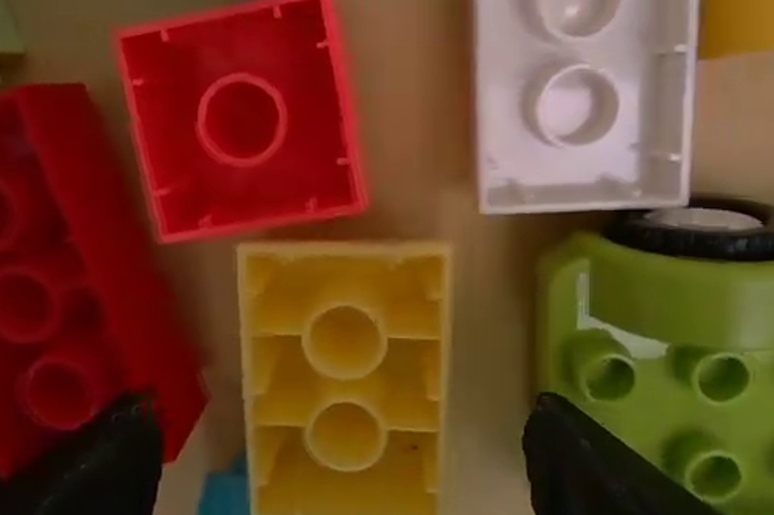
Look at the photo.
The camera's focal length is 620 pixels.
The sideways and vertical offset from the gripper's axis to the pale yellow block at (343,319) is 0.0 cm to the right and 1.3 cm up.
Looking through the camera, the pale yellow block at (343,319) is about 9.7 cm away.
